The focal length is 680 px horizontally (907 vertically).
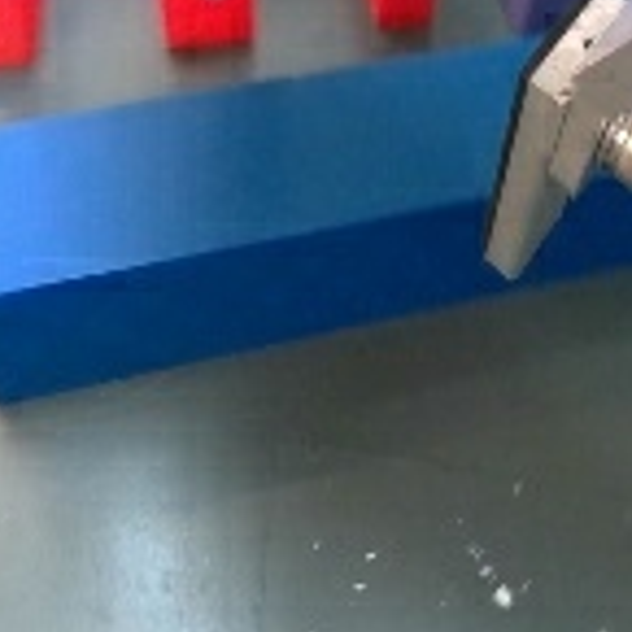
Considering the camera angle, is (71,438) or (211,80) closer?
(71,438)

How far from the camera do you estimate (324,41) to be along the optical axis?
0.227 metres

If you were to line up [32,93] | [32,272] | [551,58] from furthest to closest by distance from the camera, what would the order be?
[32,93] → [32,272] → [551,58]

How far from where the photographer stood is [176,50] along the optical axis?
22.3 centimetres

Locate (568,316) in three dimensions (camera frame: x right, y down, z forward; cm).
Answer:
(7.0, 0.0, 18.9)

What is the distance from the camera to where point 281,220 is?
0.153m

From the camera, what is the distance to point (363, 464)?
17.1cm

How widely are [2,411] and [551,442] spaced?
0.453 feet

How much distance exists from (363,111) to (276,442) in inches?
2.57

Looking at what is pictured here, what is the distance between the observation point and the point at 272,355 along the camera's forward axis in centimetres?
18.1

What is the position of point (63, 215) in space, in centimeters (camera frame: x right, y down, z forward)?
(-5.6, -1.7, 15.1)

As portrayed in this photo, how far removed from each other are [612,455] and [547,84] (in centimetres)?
9.3

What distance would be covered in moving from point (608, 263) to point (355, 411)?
0.264ft

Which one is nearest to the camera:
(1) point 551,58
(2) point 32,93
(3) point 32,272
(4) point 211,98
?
(1) point 551,58

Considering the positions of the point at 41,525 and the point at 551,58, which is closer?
the point at 551,58

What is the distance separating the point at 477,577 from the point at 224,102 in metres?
0.104

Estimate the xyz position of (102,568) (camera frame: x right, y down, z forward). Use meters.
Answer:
(-0.048, 0.043, 0.159)

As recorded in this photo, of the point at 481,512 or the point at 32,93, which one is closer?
the point at 481,512

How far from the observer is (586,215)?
0.565 feet

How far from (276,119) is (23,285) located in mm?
64

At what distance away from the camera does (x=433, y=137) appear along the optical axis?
16.4 centimetres

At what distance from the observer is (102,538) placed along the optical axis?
0.162m

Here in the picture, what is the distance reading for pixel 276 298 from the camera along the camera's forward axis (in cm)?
16.7
